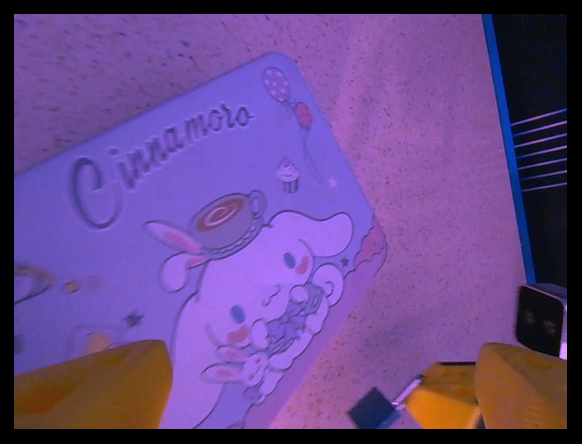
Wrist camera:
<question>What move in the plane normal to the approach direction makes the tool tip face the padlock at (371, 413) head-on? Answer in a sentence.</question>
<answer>Jog 29 mm to the right and 129 mm down.</answer>
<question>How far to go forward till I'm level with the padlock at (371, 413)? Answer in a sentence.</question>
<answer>That'd be 81 mm.</answer>
